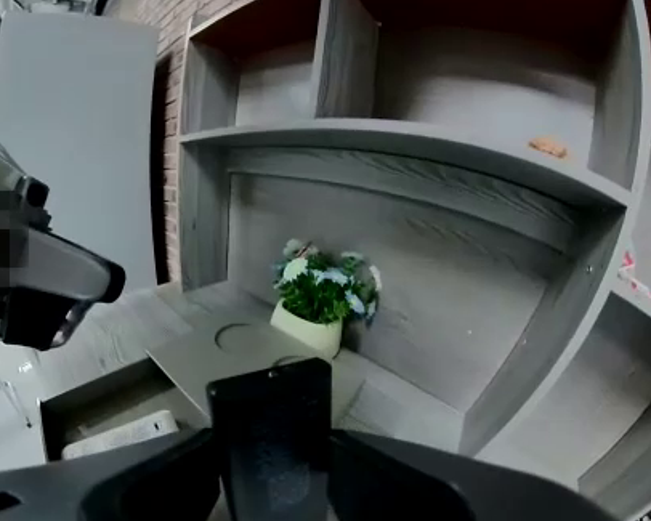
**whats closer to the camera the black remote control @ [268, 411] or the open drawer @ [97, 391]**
The black remote control.

